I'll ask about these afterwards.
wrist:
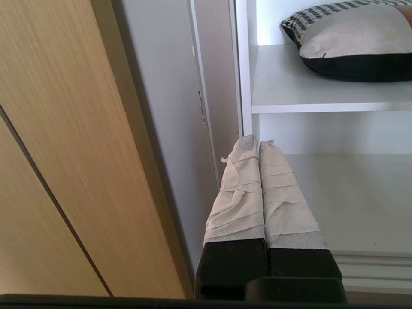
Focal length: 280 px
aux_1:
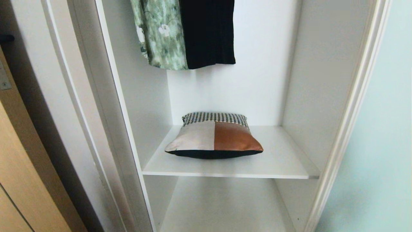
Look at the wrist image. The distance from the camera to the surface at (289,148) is 107.1 cm.
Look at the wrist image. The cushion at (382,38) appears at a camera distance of 51.9 cm.
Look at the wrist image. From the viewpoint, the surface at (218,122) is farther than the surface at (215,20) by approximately 9.8 cm.
